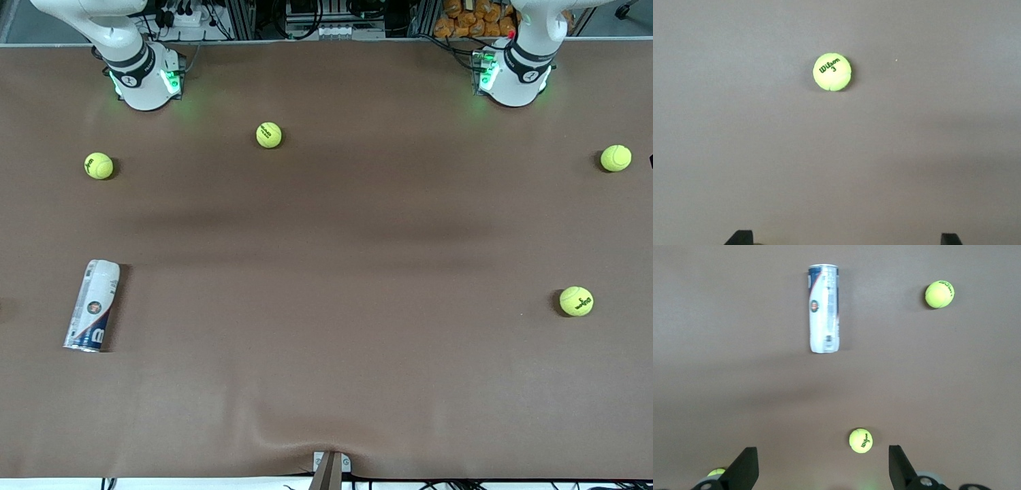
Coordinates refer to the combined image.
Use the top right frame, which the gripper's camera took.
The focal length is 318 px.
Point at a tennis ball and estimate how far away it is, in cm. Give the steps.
Position in the image: (832, 72)
Endpoints: (812, 71), (851, 71)
Size in pixels = 851 - 812 = 39 px
Real size: about 6.9 cm
Depth = focal length * real size / size in pixels = 318 * 6.9 / 39 = 56.3 cm
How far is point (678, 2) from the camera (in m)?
0.593
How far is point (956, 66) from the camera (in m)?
0.608
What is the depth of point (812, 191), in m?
0.646
